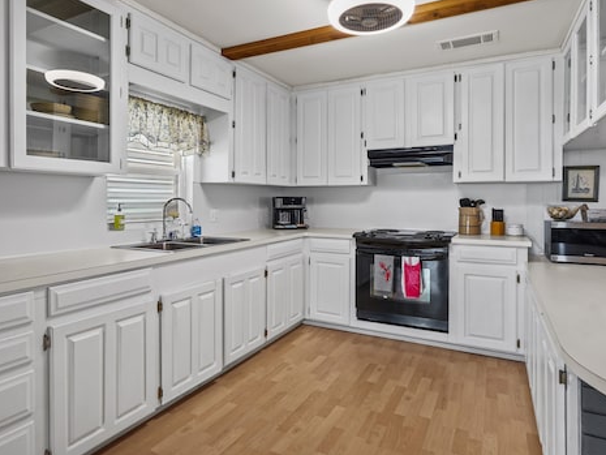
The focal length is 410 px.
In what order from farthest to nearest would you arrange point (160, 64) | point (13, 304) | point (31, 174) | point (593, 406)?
point (160, 64) > point (31, 174) > point (13, 304) > point (593, 406)

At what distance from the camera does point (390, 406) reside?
96.0 inches

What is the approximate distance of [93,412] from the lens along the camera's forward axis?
1.85 meters

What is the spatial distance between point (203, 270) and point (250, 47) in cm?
174

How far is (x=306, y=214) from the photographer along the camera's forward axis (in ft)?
14.8

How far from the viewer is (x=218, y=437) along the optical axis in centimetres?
209

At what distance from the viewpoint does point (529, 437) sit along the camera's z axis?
2143mm

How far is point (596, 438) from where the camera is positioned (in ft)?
3.95

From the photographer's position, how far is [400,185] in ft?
13.4

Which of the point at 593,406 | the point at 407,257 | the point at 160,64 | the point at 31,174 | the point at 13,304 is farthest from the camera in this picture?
the point at 407,257

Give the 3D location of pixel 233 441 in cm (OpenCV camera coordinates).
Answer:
(-35, 106, 206)

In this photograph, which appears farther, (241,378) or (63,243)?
(241,378)

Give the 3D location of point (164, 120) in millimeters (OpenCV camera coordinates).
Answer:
(-1000, -773, 2898)

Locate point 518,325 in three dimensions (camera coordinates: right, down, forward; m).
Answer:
(1.57, 0.71, 3.09)

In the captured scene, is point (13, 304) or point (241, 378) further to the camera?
point (241, 378)

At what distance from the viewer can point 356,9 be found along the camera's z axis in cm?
214

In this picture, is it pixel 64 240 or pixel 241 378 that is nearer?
pixel 64 240

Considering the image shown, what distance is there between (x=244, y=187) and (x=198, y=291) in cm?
171

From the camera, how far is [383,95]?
3.80 m

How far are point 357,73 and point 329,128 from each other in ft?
1.90

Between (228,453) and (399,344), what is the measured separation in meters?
1.86

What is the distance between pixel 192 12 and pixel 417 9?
1405 mm

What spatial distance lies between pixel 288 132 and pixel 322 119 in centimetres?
37
